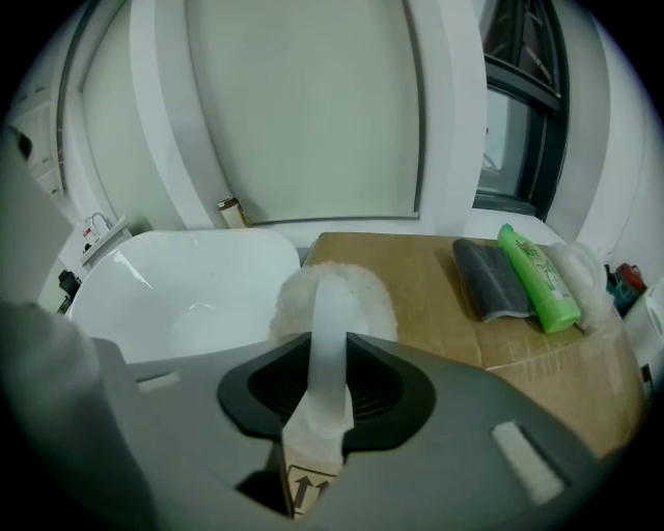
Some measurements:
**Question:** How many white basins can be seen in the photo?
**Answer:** One basin

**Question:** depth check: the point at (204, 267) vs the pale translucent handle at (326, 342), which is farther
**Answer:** point at (204, 267)

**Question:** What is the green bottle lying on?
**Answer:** The green bottle is lying on a brown cardboard surface.

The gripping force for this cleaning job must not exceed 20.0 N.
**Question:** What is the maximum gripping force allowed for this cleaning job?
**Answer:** The maximum gripping force allowed is 20.0 N.

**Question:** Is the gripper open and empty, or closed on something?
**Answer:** The gripper is closed on a pale handle.

